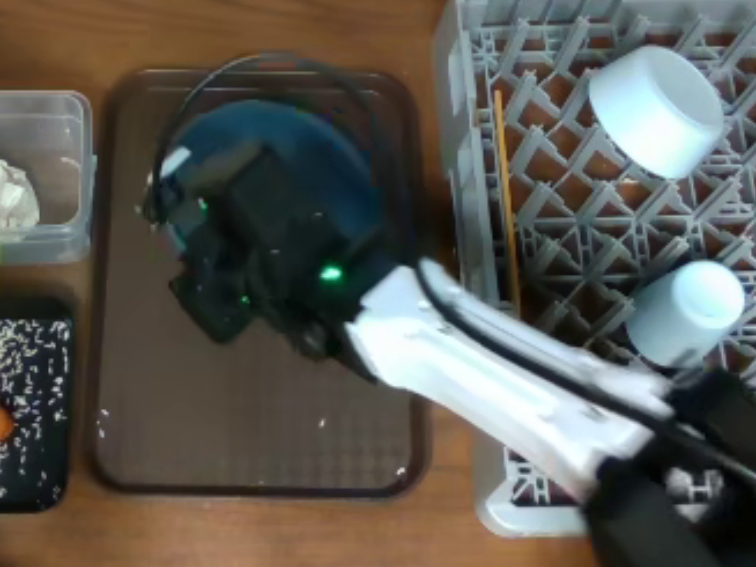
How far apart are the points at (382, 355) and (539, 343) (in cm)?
9.5
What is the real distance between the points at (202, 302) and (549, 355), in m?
0.308
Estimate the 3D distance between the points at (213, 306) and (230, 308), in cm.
1.4
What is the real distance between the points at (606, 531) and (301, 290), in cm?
24.1
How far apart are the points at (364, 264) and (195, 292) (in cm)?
17.9
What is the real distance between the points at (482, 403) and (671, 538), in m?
0.115
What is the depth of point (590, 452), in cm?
46.7
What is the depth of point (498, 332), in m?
0.541
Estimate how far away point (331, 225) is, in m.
0.669
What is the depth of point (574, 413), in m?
0.487
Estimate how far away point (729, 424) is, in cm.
45.3
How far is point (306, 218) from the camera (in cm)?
66.2
